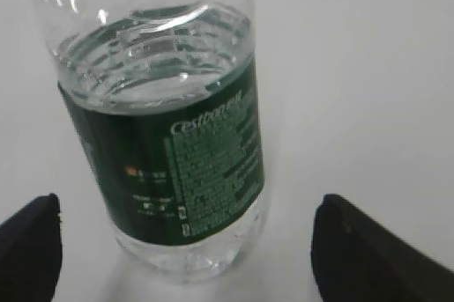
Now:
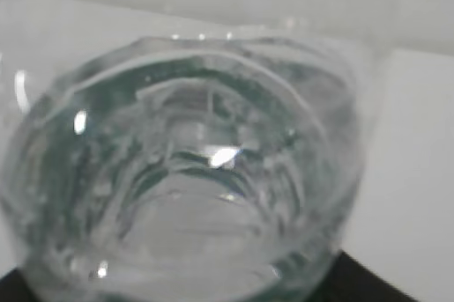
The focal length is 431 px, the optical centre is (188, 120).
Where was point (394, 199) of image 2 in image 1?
[321, 104]
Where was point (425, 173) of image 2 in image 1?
[349, 77]
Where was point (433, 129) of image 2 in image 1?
[355, 39]
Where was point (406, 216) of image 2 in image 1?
[333, 117]
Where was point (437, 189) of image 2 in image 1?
[361, 90]
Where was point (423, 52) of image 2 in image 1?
out of view
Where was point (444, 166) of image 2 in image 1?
[367, 69]
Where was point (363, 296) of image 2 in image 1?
on the gripper
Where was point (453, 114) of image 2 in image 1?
[374, 22]
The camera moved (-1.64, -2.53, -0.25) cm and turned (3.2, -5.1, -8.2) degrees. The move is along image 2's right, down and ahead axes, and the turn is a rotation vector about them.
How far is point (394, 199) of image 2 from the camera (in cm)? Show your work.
In image 1: (321, 104)
Lens distortion: small
Corrected for the turn = (321, 104) rotated by (-3.2, 5.1, 8.2) degrees = (364, 150)
Shift in y = 150 - 199 = -49 px
Pixels from centre = 150 - 120 = 30 px
Depth = (focal length * move down - pixels from centre * move ahead) / shift = (431 * (-2.53) - 30 * (-0.25)) / (-49) = (-1090.43 - (-7.5)) / (-49) = -1082.93 / (-49) = 22.1 cm
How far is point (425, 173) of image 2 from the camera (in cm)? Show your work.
In image 1: (349, 77)
Lens distortion: small
Corrected for the turn = (349, 77) rotated by (-3.2, 5.1, 8.2) degrees = (397, 127)
Shift in y = 127 - 173 = -46 px
Pixels from centre = 127 - 120 = 7 px
Depth = (focal length * move down - pixels from centre * move ahead) / shift = (431 * (-2.53) - 7 * (-0.25)) / (-46) = (-1090.43 - (-1.75)) / (-46) = -1088.68 / (-46) = 23.7 cm
